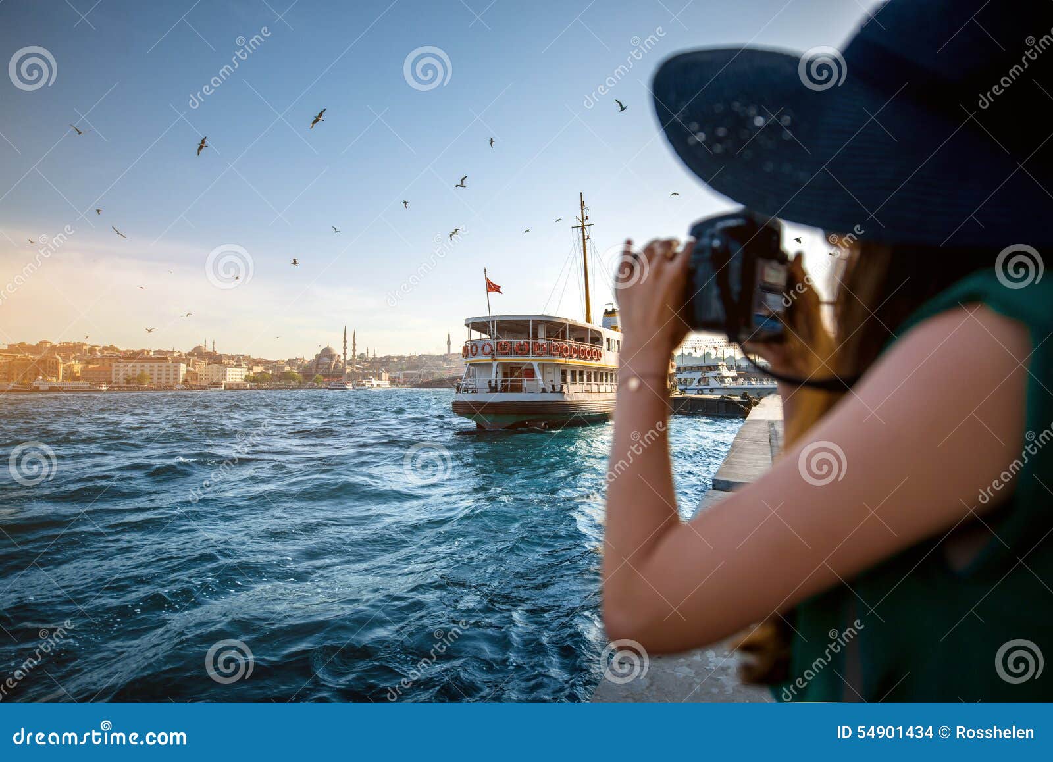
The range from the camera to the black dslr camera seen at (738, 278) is 0.463m.
